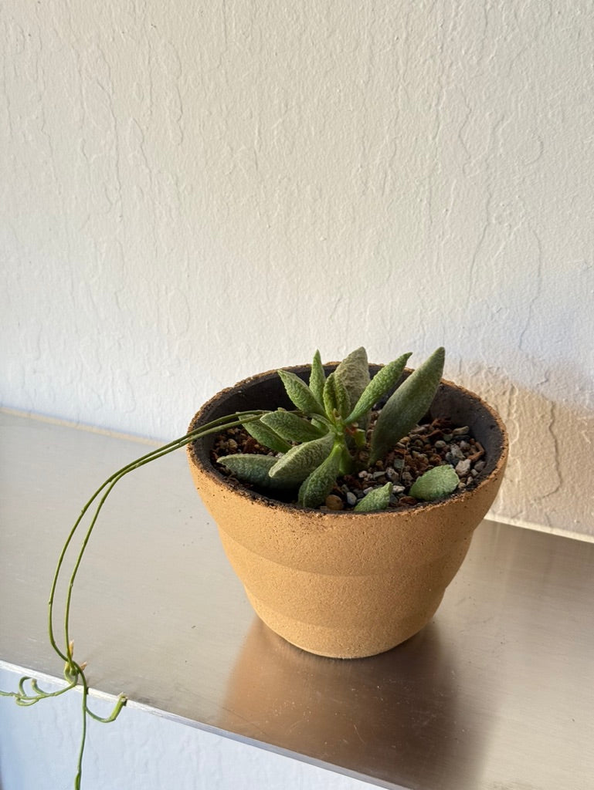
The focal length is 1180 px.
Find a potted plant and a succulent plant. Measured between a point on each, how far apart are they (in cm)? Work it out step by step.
Potted plant: pixel (366, 538), depth ≈ 43.6 cm
Succulent plant: pixel (341, 430), depth ≈ 46.9 cm
Difference in the image plane ≈ 4.0 cm
Depth difference = 46.9 − 43.6 = 3.3 cm
Straight-line distance = √(difference in the image plane² + depth difference²) = √(4.0² + 3.3²) = 5.2 cm
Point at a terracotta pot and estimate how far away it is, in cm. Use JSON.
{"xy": [344, 548], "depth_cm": 43.9}
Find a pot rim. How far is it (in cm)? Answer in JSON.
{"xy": [325, 514], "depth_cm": 43.4}
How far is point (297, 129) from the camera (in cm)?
53.1
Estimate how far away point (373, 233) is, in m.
0.54
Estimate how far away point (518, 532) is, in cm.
58.0
